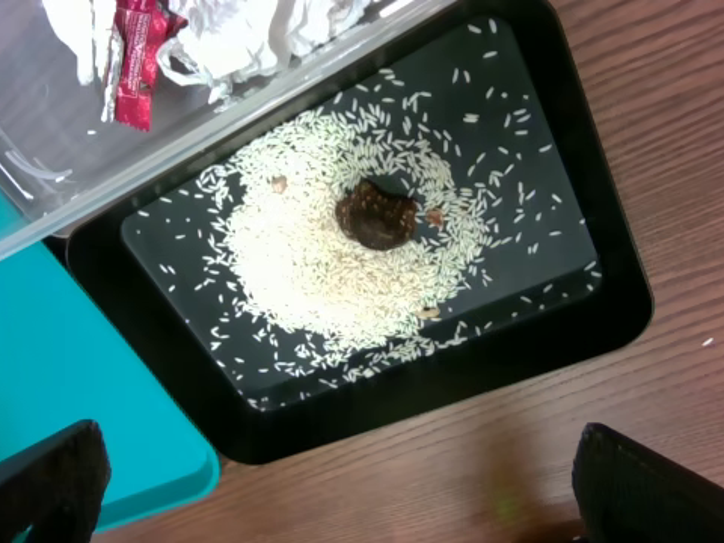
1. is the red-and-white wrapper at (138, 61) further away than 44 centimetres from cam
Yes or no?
no
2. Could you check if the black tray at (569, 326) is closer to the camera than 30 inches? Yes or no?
yes
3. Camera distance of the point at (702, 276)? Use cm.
28.3 centimetres
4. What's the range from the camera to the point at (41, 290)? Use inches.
12.6 inches
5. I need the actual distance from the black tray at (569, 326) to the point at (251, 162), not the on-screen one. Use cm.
20.4 centimetres
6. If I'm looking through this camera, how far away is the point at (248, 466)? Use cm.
38.2 centimetres
